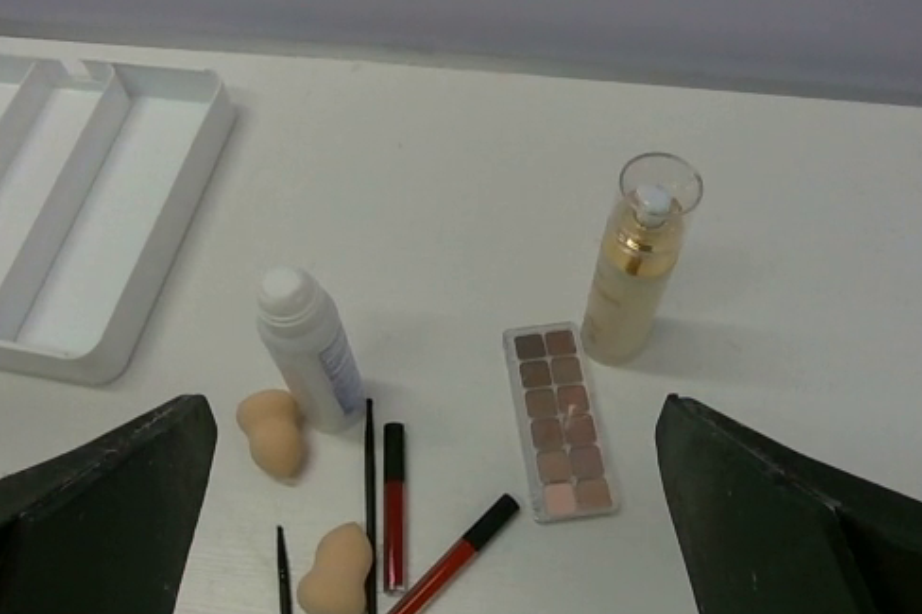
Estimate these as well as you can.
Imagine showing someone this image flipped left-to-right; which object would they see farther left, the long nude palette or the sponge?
the long nude palette
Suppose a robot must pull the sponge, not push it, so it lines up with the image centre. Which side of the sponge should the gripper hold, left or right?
right
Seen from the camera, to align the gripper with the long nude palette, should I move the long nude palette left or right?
left
